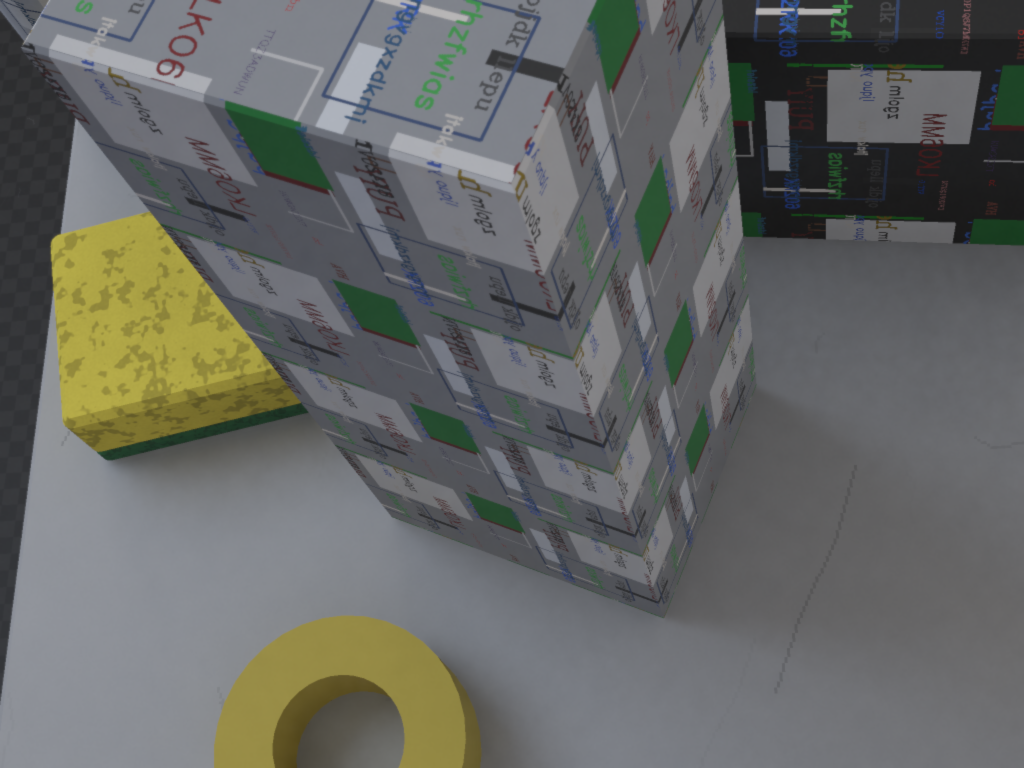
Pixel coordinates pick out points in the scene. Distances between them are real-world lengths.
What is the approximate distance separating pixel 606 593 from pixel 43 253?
1301 mm

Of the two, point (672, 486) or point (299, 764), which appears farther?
point (299, 764)

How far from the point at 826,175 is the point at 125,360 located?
0.606 ft

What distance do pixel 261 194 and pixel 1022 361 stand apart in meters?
0.234

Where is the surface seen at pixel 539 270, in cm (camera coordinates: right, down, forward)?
(0.4, -1.5, 21.4)

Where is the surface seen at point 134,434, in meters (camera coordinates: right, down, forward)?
(-0.100, 0.013, 0.417)

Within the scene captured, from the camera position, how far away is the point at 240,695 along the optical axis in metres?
0.378

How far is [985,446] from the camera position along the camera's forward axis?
389mm

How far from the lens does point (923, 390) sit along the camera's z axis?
0.397 metres

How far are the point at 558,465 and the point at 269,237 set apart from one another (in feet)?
0.261

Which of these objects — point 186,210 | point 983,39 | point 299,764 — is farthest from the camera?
point 299,764

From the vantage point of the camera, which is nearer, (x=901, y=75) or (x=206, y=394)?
(x=901, y=75)

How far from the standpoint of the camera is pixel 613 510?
1.026ft

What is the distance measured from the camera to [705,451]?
0.368 metres

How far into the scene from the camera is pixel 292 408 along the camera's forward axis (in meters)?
0.420

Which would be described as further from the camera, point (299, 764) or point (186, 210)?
point (299, 764)

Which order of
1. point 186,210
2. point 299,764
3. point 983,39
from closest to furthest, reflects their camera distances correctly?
point 186,210, point 983,39, point 299,764

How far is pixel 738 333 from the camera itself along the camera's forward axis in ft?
1.181

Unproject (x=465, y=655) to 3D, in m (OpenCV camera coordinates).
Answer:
(-0.012, 0.067, 0.391)

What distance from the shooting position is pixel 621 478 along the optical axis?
0.296 metres

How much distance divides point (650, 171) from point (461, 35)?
0.054 meters

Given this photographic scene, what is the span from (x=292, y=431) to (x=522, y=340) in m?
0.192

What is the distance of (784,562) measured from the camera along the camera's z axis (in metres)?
0.386
